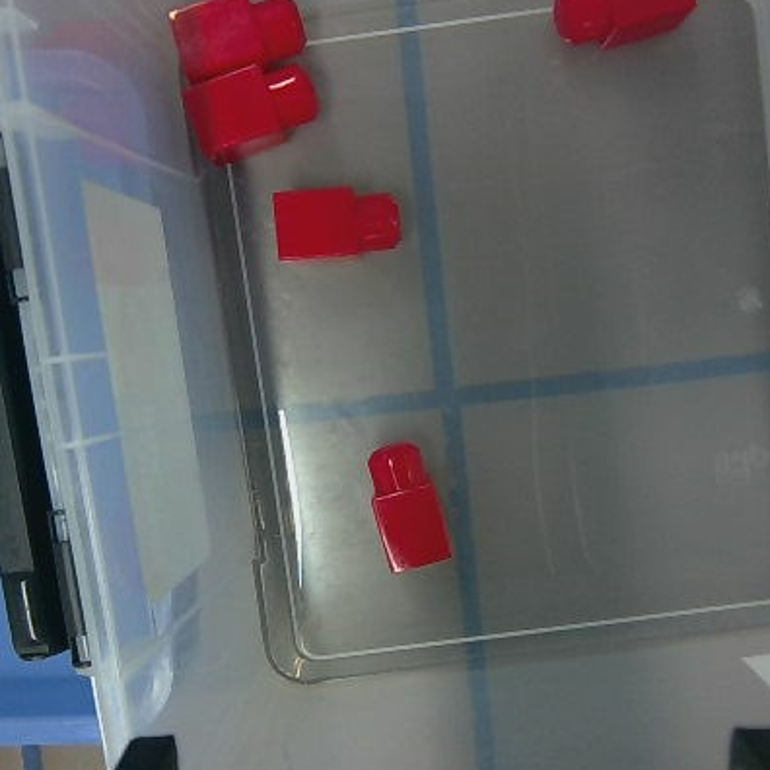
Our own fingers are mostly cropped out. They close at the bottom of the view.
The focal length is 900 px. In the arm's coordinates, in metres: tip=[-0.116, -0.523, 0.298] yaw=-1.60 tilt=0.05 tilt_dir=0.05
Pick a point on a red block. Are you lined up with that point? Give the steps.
Red block: pixel (323, 220)
Going straight down, the gripper lands at: (412, 517)
Offset right in the image ≈ -0.038 m
Offset up in the image ≈ 0.137 m
Image right, in the arm's axes = (cos(yaw), sin(yaw)) = (cos(-1.60), sin(-1.60)) = (-0.029, -1.000)
Image up, in the arm's axes = (-sin(yaw), cos(yaw)) = (1.000, -0.029)
Move = offset right · image right + offset up · image up = -0.038 · (-0.029, -1.000) + 0.137 · (1.000, -0.029) = (0.138, 0.034) m
New position = tip + move = (-0.116, -0.523) + (0.138, 0.034) = (0.022, -0.489) m
Length of the move = √(0.138² + 0.034²) = 0.142 m
Lined up (within 0.02 m)? 0.142 ≥ 0.02, so no
